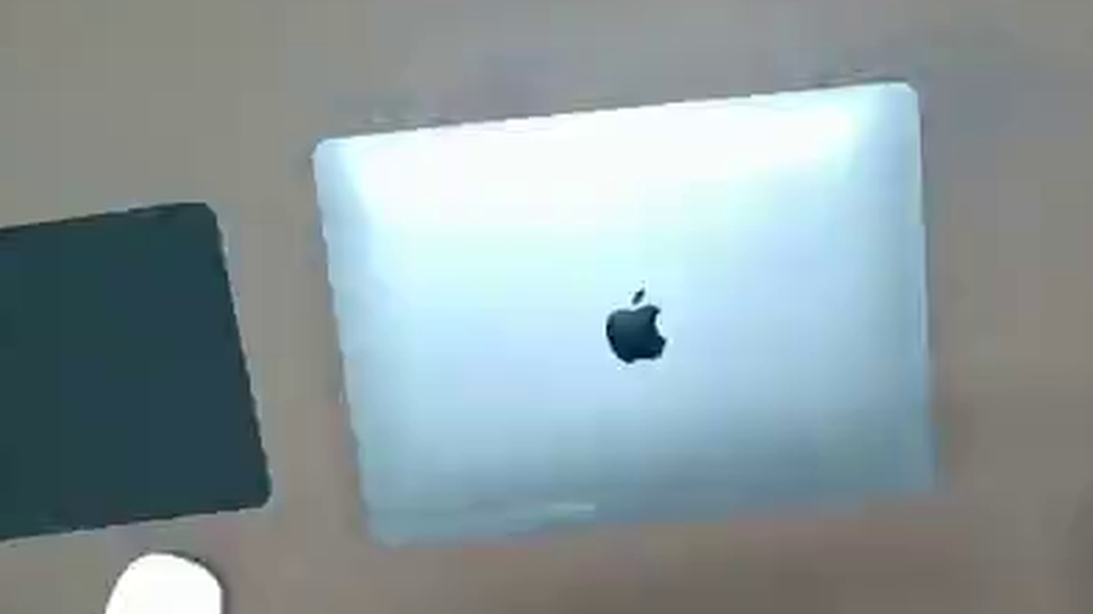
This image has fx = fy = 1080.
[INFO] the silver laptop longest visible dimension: 30.4 centimetres.
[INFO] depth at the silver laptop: 55.9 centimetres.
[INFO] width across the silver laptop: 21.4 centimetres.
